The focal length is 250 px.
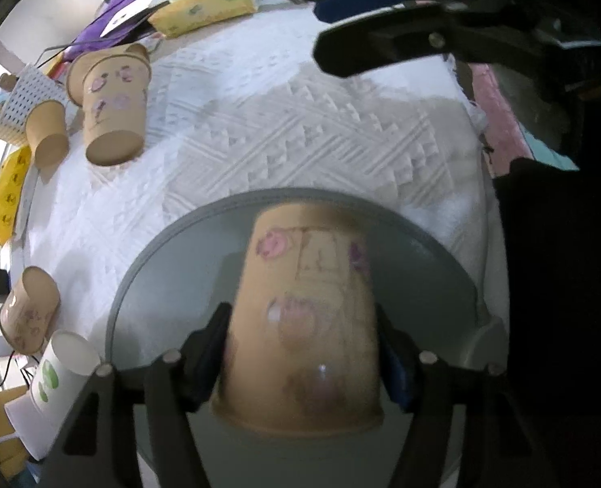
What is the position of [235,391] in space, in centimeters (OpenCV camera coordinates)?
(-2.2, 5.0, 7.1)

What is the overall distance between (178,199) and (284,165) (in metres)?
0.078

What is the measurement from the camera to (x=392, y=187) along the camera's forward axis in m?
0.148

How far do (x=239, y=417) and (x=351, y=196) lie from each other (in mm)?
131

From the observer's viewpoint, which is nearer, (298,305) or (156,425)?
(156,425)

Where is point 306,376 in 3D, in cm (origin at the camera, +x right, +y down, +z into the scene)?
(0.2, 4.0, 6.8)

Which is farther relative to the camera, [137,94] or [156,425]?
[137,94]

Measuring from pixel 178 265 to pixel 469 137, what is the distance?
0.238 metres

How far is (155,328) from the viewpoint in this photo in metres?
0.145

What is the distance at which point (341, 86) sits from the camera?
6.33 inches

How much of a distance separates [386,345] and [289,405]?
0.137ft

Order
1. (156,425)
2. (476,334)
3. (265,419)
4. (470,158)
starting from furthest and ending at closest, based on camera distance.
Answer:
(470,158), (476,334), (265,419), (156,425)

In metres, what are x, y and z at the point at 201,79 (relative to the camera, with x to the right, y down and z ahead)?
(-0.088, -0.147, 0.171)

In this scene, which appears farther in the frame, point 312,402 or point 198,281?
point 198,281

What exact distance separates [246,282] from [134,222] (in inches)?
5.11

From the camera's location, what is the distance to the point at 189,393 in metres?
0.059

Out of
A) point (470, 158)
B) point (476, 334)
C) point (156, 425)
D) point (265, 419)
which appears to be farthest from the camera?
point (470, 158)

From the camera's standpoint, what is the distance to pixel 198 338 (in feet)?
0.273

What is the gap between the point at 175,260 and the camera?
0.151 meters

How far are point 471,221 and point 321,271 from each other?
0.126 m

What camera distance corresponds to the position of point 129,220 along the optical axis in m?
0.160

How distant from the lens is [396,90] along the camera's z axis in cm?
15.8

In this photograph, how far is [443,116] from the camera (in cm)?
15.4
